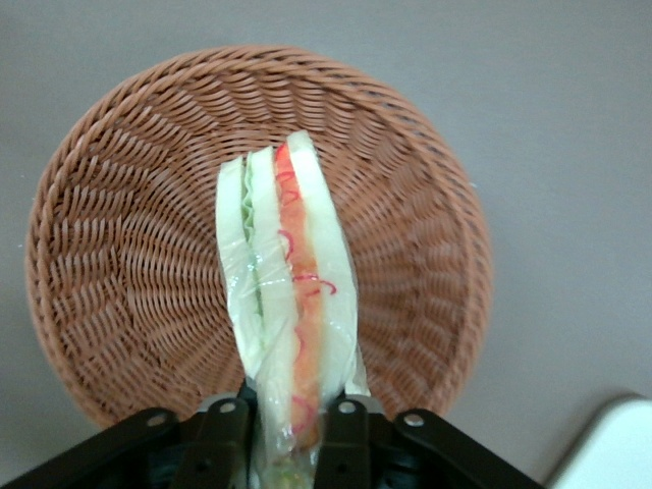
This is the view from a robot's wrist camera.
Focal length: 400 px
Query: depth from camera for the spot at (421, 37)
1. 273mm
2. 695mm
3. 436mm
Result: 1.
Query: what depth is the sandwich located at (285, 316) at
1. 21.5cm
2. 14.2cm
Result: 2.
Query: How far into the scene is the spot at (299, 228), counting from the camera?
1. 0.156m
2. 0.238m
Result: 1.
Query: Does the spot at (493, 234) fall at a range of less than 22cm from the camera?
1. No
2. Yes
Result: 1.
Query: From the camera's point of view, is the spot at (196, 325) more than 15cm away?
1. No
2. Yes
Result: 2.
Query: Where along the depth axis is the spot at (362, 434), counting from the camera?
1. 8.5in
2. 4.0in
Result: 2.
